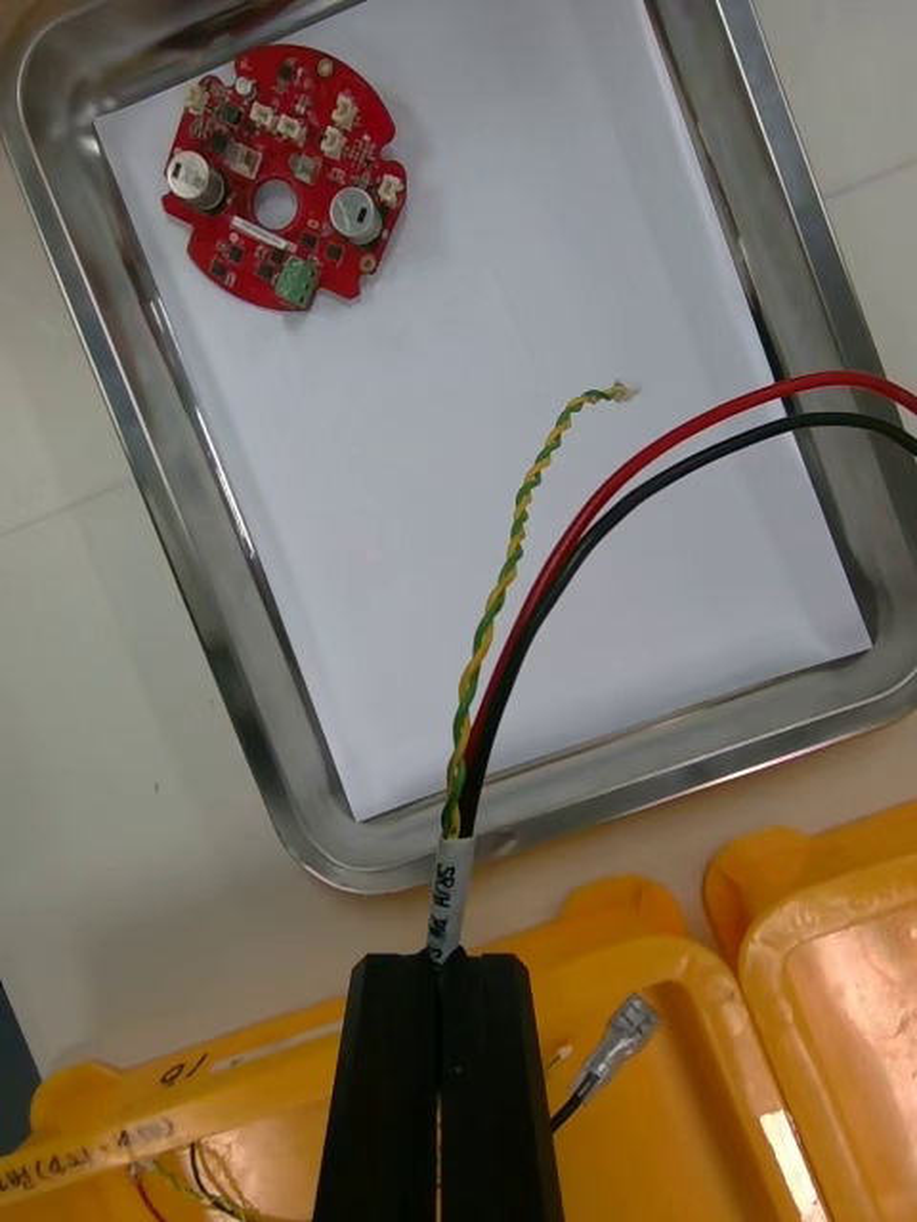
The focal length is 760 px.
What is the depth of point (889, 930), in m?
0.297
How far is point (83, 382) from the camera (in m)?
0.306
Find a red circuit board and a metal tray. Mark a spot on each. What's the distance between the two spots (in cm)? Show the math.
Red circuit board: pixel (316, 125), depth ~ 27.6 cm
Metal tray: pixel (58, 69), depth ~ 27.8 cm
Offset in the image plane ~ 9.9 cm
Depth offset = 27.8 - 27.6 = 0.2 cm
Straight-line distance = sqrt(offset in the image plane**2 + depth offset**2) = sqrt(9.9**2 + 0.2**2) = 9.9 cm
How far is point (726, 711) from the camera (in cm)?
28.9
